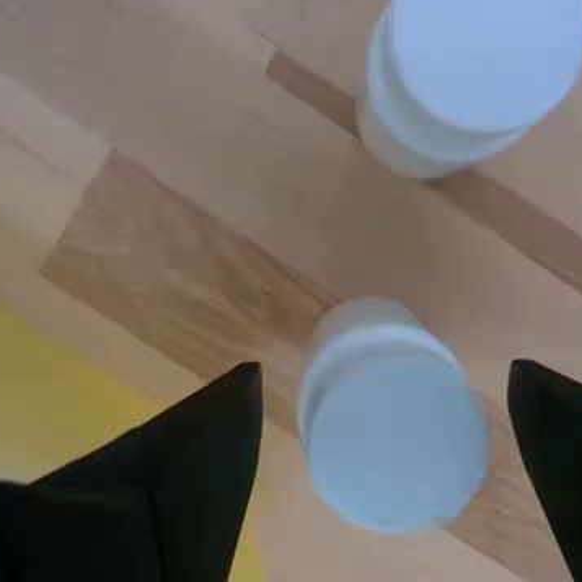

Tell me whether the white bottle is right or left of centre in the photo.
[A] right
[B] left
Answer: A
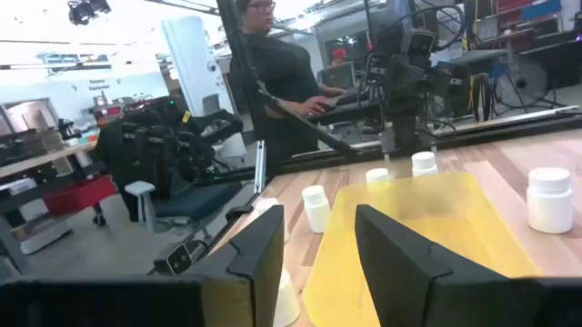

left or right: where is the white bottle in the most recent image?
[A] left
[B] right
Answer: B
